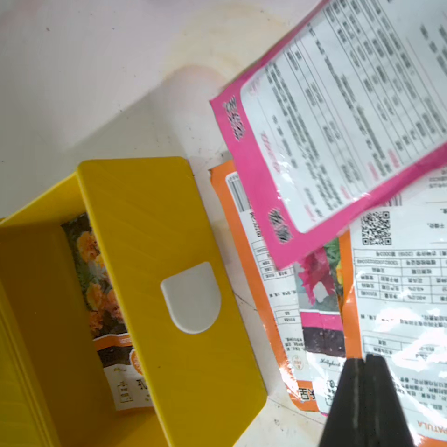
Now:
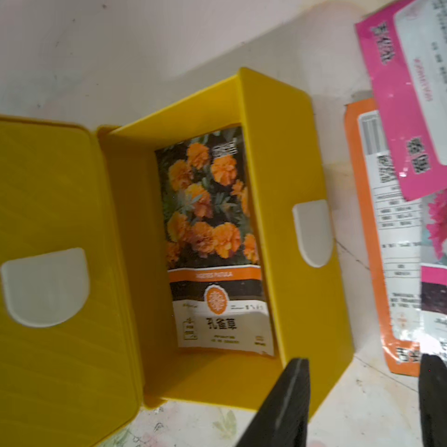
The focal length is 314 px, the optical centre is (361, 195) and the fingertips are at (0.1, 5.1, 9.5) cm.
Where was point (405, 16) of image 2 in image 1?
[248, 91]
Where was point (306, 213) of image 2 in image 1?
[178, 284]
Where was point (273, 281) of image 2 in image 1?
[143, 361]
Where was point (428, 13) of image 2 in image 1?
[265, 87]
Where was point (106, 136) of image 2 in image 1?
out of view
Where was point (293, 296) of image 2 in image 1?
[174, 368]
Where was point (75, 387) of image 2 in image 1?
out of view
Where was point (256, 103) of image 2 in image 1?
[104, 193]
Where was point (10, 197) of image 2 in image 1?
out of view
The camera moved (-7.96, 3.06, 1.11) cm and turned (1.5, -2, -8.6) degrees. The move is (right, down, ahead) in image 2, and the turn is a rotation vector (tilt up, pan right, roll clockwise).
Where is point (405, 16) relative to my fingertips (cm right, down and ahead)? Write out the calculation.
In image 1: (248, 91)
Lens distortion: small
Corrected for the turn = (248, 91) rotated by (-1.5, 2, 8.6) degrees = (277, 87)
Parallax in x = 277 − 405 = -128 px
Pixels from centre = 277 − 361 = -84 px
Depth = (focal length × move right − pixels from centre × move ahead) ÷ parallax = (314 × (-7.96) − (-84) × 1.11) ÷ (-128) = (-2499.44 − (-93.24)) ÷ (-128) = -2406.2 ÷ (-128) = 18.8 cm
Right of the camera ≈ 2.6 cm
Down from the camera ≈ -10.0 cm
From the fingertips = (right, down, depth) − fingertips = (2.6, -10.0, 18.8) − (0.1, 5.1, 9.5) = (2.5, -15.1, 9.3) cm
Between the fingers? no
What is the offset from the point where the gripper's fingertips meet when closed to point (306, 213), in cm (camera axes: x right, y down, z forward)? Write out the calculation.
In image 1: (178, 284)
Lens distortion: small
Corrected for the turn = (178, 284) rotated by (-1.5, 2, 8.6) degrees = (180, 264)
Parallax in x = 180 − 306 = -126 px
Pixels from centre = 180 − 361 = -181 px
Depth = (focal length × move right − pixels from centre × move ahead) ÷ parallax = (314 × (-7.96) − (-181) × 1.11) ÷ (-126) = (-2499.44 − (-200.91)) ÷ (-126) = -2298.53 ÷ (-126) = 18.2 cm
Right of the camera = (x − centre x) × depth ÷ focal length = (306 − 361) × 18.2 ÷ 314 = -3.2 cm
Down from the camera = (y − centre y) × depth ÷ focal length = (213 − 195) × 18.2 ÷ 314 = 1.0 cm
From the fingertips = (right, down, depth) − fingertips = (-3.2, 1.0, 18.2) − (0.1, 5.1, 9.5) = (-3.3, -4.1, 8.7) cm
Between the fingers? no
